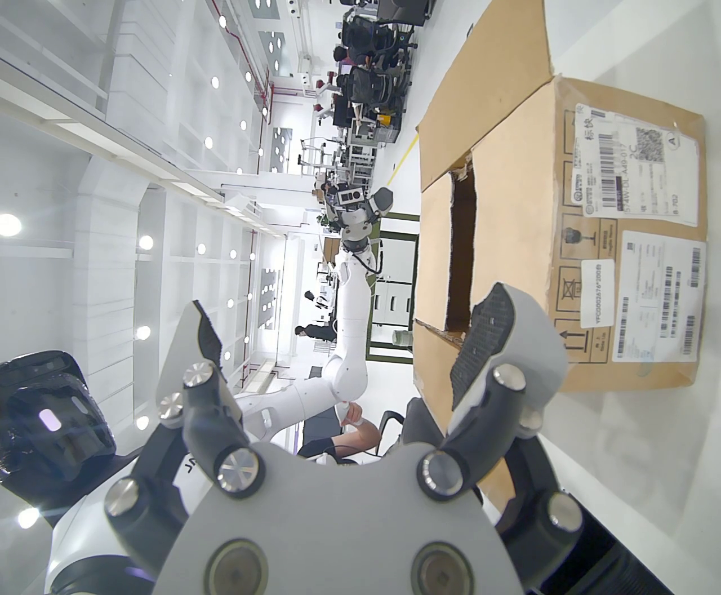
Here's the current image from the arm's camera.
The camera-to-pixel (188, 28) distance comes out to 3.7 m.
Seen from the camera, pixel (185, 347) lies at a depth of 0.1 m.
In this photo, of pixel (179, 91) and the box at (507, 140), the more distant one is pixel (179, 91).
